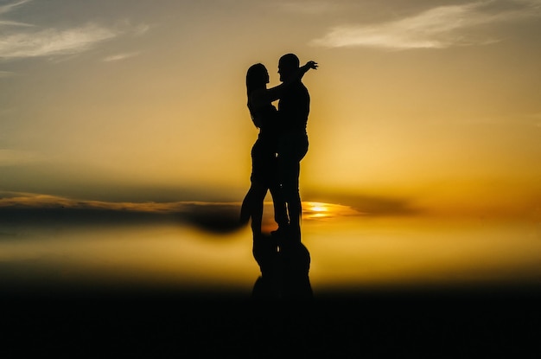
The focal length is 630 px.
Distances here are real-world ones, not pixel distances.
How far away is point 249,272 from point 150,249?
7.89m

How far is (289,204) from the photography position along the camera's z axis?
13.5 metres

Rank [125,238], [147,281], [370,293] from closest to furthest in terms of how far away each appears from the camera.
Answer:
[370,293]
[147,281]
[125,238]

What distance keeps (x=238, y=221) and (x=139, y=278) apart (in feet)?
8.55

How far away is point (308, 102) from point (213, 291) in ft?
14.6

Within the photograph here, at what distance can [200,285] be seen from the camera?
1273cm

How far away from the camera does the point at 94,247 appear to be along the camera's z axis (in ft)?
72.0

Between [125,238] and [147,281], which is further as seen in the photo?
[125,238]

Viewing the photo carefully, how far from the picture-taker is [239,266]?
1424 cm

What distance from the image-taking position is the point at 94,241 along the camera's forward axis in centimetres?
2462

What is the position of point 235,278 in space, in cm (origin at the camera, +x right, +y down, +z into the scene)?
(-71, 203, 1295)

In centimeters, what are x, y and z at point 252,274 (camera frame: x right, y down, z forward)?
(-36, 192, 1285)

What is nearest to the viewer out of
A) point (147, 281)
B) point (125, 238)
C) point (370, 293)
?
point (370, 293)

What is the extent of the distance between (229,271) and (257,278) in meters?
1.76

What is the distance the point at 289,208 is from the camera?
13.6m

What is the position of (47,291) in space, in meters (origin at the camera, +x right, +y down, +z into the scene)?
(-4.33, 2.16, 12.31)

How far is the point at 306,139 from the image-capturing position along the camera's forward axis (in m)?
13.5

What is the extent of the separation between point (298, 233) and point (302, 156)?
5.43 ft

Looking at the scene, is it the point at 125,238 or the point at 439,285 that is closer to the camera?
the point at 439,285

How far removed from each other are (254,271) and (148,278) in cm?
264

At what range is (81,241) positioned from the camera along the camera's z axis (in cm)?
2488

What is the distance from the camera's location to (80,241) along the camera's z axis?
24.9 meters
